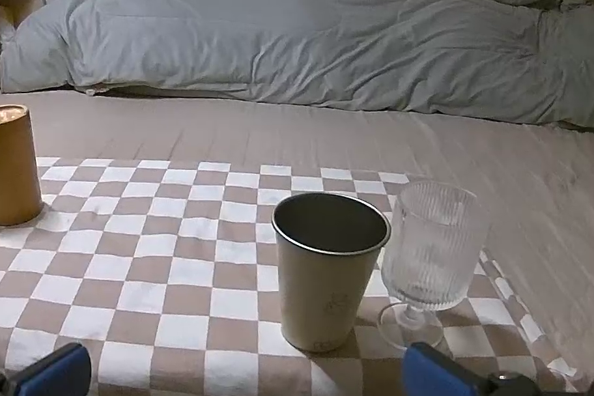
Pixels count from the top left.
Going by the picture, should the checkered cloth at (x=161, y=255) be shifted right or left to make it less off-centre?
Right
Seen from the camera, which direction should I sweep my arm to get from the tall brown cup at (x=5, y=163) over to the cream metal cup at (x=328, y=268): left or right?
Right
Which side edge of the image does the tall brown cup at (x=5, y=163) manage to be nearer to than the cream metal cup at (x=328, y=268), left or right?
Left
Judging sizes from this photo as if everything were the same distance away, would you overestimate or underestimate the size of the cream metal cup at (x=328, y=268) relative to the tall brown cup at (x=5, y=163)?
Overestimate
